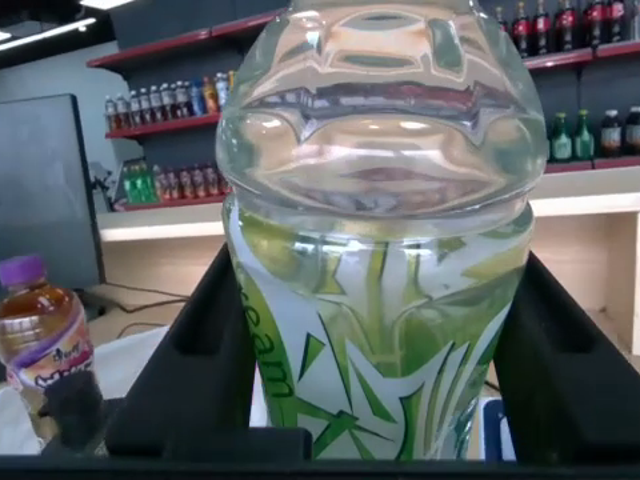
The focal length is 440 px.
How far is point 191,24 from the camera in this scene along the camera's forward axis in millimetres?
2087

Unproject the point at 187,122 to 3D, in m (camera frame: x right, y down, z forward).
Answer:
(-0.599, -0.535, 2.000)

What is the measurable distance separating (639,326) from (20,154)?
2.617 feet

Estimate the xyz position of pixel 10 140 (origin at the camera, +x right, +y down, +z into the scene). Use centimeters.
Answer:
(-43.2, -13.9, 62.4)

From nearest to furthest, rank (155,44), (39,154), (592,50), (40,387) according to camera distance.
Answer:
(40,387) → (39,154) → (592,50) → (155,44)

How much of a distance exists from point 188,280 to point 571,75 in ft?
5.776

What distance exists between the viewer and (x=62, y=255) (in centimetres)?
62.9

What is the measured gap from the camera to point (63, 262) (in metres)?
0.630

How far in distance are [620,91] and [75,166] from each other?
1.940 m

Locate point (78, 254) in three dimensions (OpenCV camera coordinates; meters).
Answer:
(-0.340, 0.020, 0.628)

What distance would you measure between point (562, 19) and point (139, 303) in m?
1.748

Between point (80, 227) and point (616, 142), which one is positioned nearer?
point (80, 227)

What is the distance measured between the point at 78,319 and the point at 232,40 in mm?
1894

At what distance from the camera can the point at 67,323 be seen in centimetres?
32.5

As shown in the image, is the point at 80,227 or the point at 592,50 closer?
the point at 80,227

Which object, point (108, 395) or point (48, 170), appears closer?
point (108, 395)

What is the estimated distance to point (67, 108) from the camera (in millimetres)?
618

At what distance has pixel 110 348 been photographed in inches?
17.52

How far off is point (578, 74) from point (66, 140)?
1868 mm

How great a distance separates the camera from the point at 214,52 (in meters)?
2.038

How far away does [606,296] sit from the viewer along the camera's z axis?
1.659 ft

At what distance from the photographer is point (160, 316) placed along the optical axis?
73.3 centimetres

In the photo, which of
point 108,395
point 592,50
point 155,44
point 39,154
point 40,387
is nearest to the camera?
point 40,387
